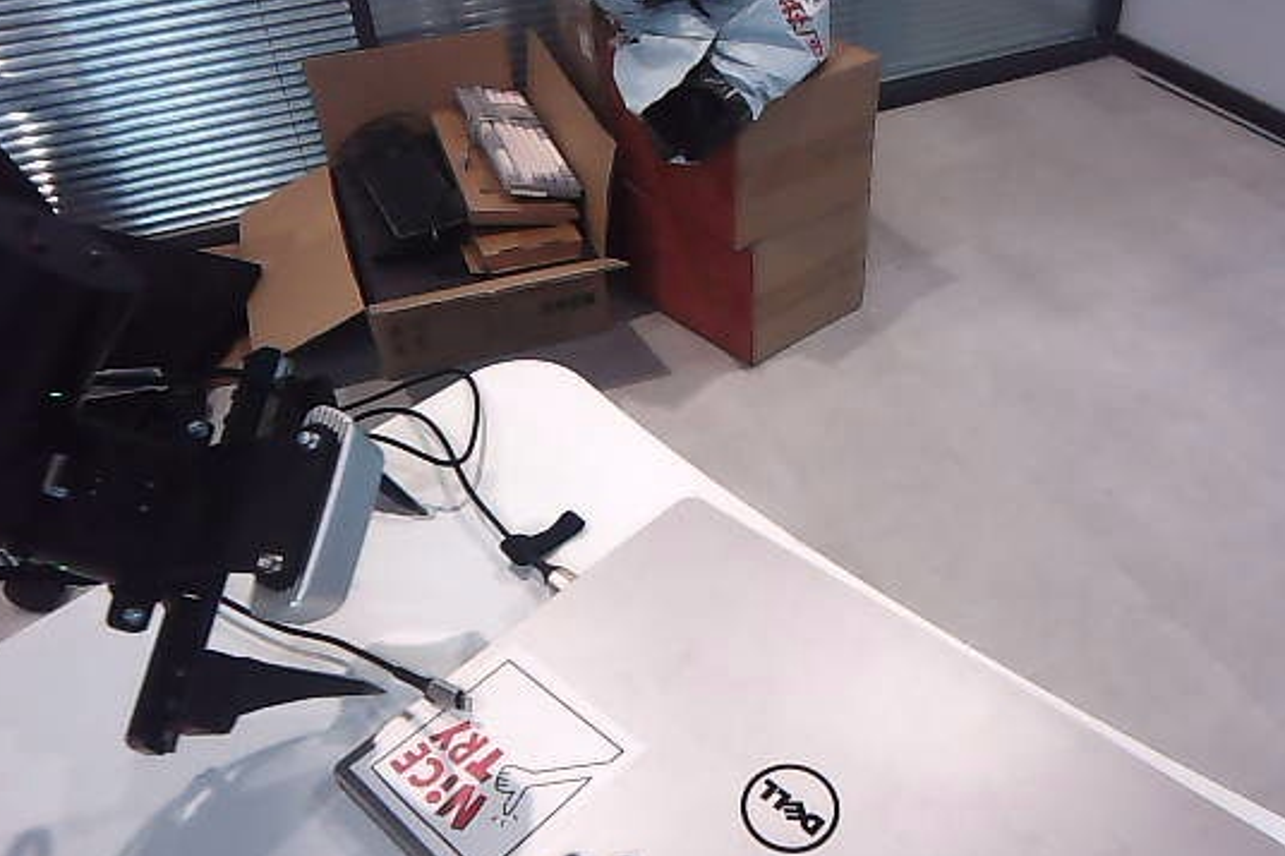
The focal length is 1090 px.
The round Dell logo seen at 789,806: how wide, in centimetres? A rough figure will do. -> ~4 centimetres
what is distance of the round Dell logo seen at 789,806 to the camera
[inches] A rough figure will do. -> ~18 inches
